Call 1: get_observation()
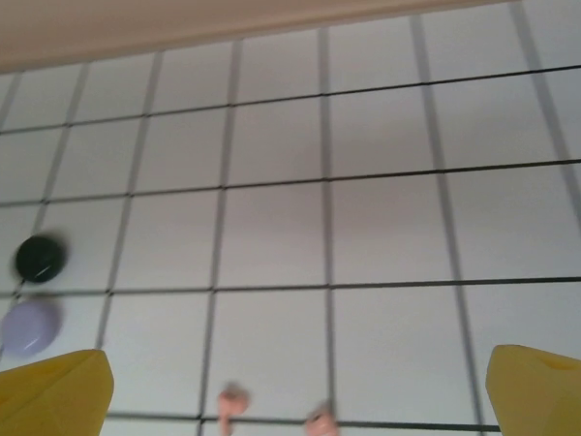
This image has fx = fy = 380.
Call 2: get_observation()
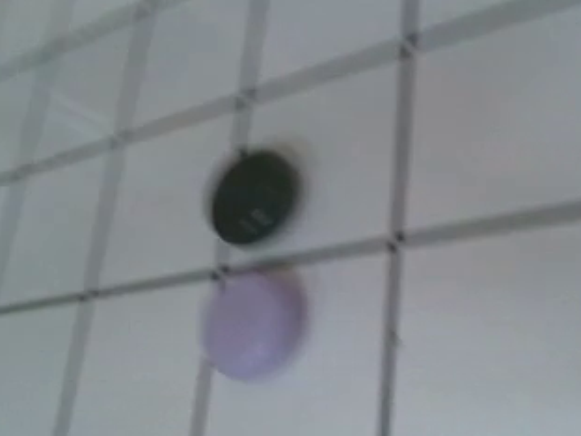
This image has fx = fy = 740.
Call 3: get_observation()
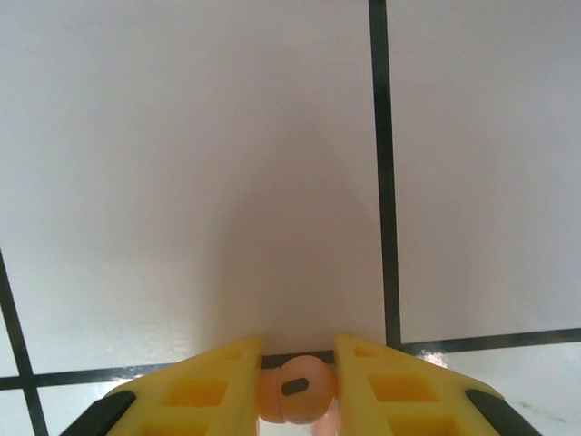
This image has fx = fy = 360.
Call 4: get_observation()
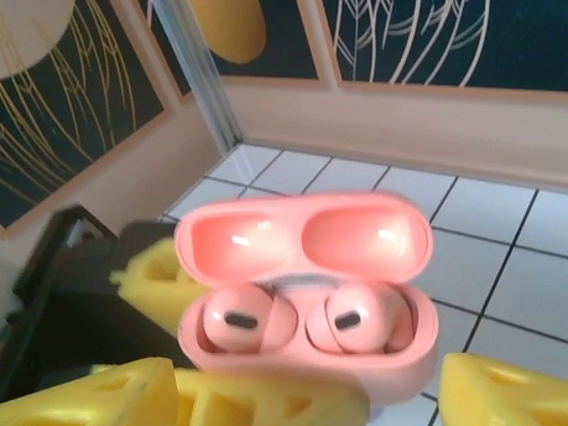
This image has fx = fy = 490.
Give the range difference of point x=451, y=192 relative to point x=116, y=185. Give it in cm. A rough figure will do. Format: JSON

{"answer_cm": -16}

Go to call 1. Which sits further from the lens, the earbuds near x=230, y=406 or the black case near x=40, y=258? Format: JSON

{"answer": "black case"}

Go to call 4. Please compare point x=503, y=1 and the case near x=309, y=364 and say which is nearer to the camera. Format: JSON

{"answer": "case near x=309, y=364"}

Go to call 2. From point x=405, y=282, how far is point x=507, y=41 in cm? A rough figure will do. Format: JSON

{"answer_cm": 11}

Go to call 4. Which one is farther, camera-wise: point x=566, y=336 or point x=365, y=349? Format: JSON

{"answer": "point x=566, y=336"}

